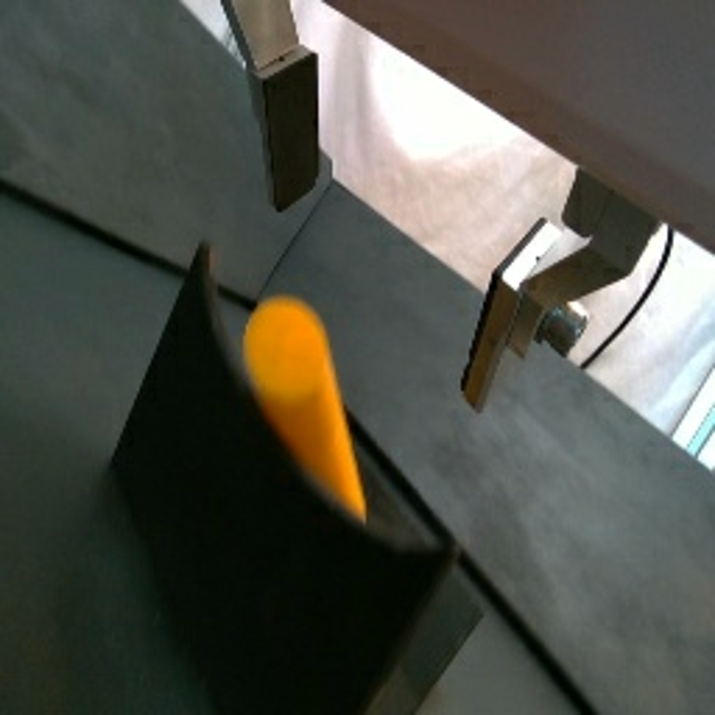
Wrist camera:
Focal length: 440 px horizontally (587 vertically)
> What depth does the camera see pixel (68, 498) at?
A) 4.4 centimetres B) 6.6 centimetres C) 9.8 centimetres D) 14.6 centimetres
D)
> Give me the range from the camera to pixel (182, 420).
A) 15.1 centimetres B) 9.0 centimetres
A)
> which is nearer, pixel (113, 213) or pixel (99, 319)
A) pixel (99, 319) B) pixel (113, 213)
A)
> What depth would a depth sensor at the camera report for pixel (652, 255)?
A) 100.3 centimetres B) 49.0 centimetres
B)
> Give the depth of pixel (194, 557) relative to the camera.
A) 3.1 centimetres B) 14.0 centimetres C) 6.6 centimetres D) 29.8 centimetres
B)
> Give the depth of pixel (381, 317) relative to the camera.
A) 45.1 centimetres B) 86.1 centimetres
A)
